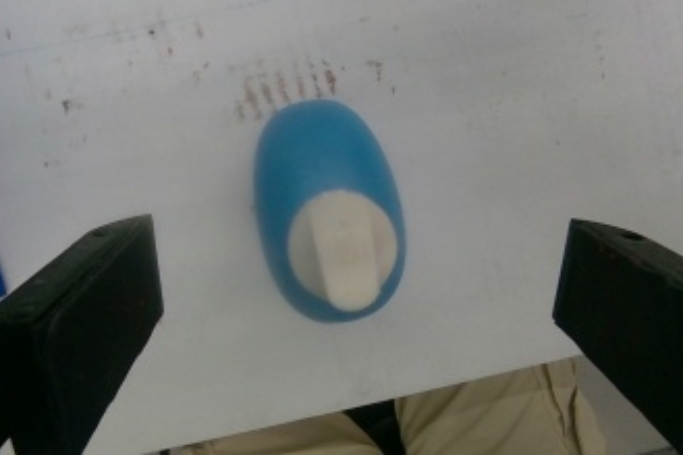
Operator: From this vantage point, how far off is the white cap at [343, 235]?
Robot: around 127 mm
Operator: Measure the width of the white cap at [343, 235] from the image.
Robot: around 32 mm
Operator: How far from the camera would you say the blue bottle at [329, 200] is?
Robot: around 134 mm
